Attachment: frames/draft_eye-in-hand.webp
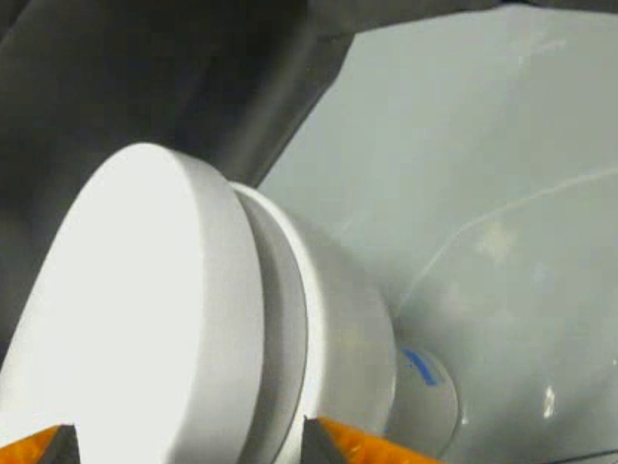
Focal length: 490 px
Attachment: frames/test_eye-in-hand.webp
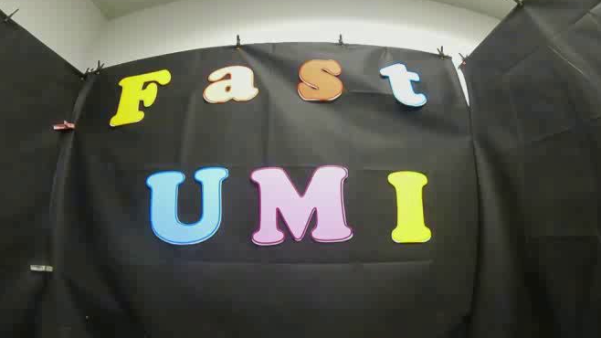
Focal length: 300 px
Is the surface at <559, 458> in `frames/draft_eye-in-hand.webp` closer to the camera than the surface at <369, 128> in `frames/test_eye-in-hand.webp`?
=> yes
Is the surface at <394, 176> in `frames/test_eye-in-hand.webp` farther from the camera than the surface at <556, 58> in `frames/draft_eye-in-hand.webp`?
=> yes
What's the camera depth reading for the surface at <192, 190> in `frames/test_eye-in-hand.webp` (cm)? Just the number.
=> 112.6
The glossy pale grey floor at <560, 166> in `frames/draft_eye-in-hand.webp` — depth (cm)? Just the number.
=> 54.8
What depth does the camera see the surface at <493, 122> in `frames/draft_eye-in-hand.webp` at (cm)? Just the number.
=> 65.7
